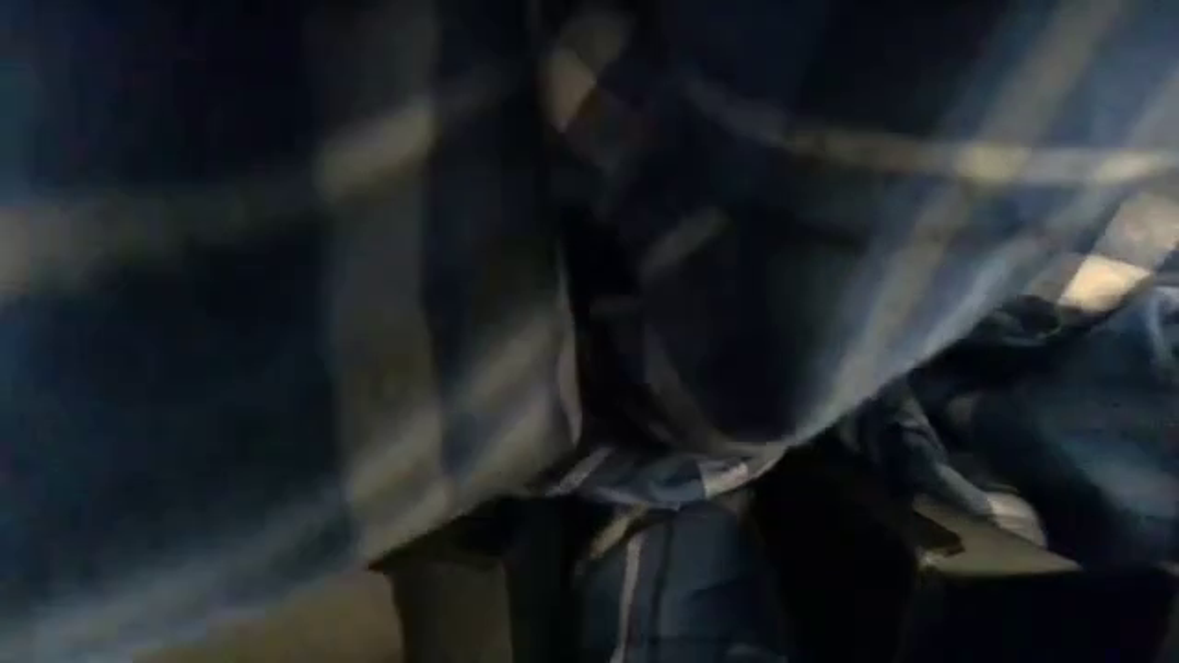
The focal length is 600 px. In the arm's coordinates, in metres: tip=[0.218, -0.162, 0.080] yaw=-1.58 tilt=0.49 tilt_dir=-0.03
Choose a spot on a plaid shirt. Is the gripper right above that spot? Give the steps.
Plaid shirt: pixel (861, 159)
Spot straight below the gripper: (649, 440)
Error right in the image ≈ 0.015 m
Error up in the image ≈ 0.027 m
Image right, in the arm's axes = (cos(yaw), sin(yaw)) = (cos(-1.58), sin(-1.58)) = (-0.009, -1.000)
Image up, in the arm's axes = (-sin(yaw), cos(yaw)) = (1.000, -0.009)
Move = error right · image right + error up · image up = 0.015 · (-0.009, -1.000) + 0.027 · (1.000, -0.009) = (0.027, -0.015) m
New position = tip + move = (0.218, -0.162) + (0.027, -0.015) = (0.245, -0.177) m
Length of the move = √(0.027² + (-0.015)²) = 0.031 m
Lined up (within 0.02 m)? 0.031 ≥ 0.02, so no
